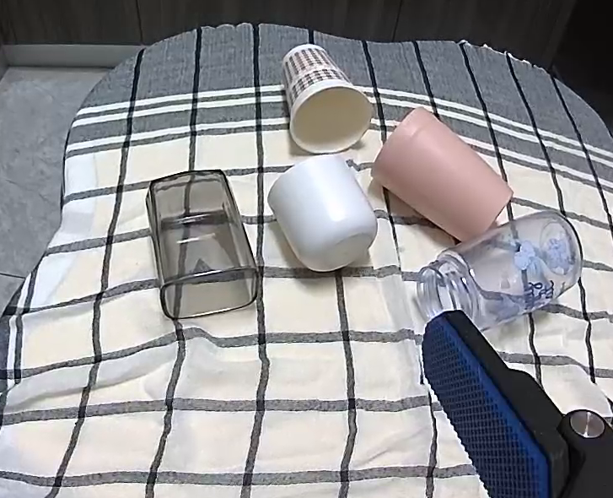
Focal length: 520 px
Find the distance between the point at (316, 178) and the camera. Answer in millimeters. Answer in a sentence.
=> The point at (316, 178) has a depth from the camera of 362 millimetres.
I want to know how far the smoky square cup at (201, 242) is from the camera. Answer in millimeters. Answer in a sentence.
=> The distance between the camera and the smoky square cup at (201, 242) comes out to 392 millimetres.
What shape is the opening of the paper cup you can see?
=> Round
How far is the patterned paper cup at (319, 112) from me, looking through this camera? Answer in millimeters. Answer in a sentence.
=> The patterned paper cup at (319, 112) sits 427 millimetres from the camera.
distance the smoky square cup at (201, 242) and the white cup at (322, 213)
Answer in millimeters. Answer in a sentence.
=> Taking depth into account, the smoky square cup at (201, 242) and the white cup at (322, 213) are 101 millimetres apart.
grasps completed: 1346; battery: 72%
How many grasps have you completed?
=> 1346 grasps
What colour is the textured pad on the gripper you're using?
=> The textured pad on my gripper is blue.
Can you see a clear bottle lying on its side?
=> Yes, there is one.
